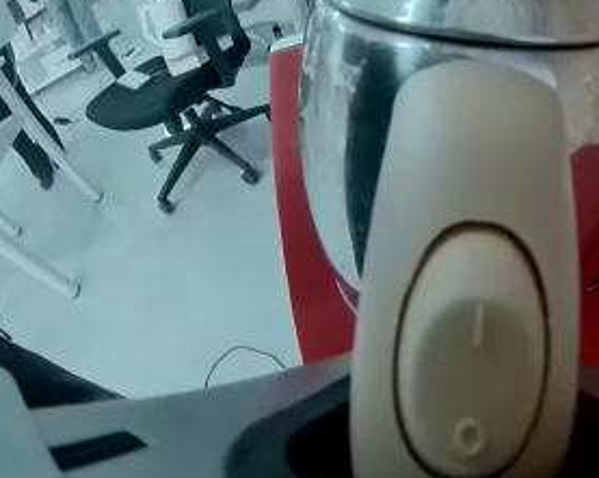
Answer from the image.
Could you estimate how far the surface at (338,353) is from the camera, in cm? 21.7 cm
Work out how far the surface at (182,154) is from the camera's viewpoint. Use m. 1.445 m
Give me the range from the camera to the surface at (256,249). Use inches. 48.5 in
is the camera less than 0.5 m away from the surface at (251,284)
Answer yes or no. No
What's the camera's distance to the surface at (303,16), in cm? 90.1 cm
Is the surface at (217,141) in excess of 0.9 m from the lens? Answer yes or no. Yes
